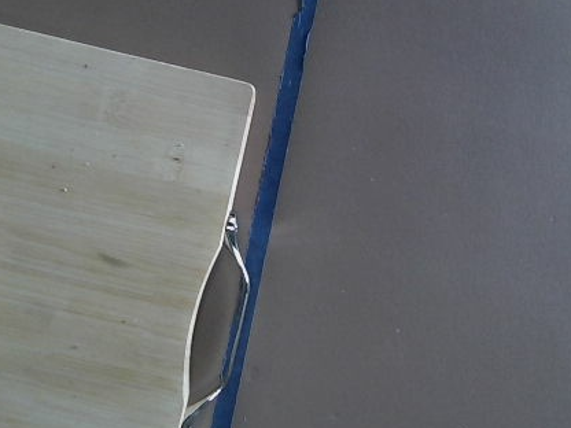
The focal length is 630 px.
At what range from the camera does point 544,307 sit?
0.33 m

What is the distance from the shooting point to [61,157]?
1.013 ft

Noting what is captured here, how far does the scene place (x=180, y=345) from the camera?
318mm

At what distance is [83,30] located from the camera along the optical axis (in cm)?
31.4

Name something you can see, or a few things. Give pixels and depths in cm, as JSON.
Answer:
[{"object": "metal handle", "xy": [246, 286], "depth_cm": 32.6}]

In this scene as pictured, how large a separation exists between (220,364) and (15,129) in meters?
0.15

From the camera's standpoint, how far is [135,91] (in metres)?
0.31

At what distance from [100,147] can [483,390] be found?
231mm

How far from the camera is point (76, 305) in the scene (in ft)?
1.03

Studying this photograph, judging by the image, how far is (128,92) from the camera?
30.7 cm

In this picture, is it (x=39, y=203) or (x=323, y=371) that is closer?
(x=39, y=203)

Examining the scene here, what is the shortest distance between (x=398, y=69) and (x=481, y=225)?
0.09 m

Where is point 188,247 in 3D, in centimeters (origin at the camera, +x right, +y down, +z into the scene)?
(-4.8, 1.7, 31.3)

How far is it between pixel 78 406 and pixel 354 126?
0.645 ft

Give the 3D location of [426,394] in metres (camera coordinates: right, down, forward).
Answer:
(0.073, 0.094, 0.332)

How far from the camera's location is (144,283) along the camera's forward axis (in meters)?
0.32
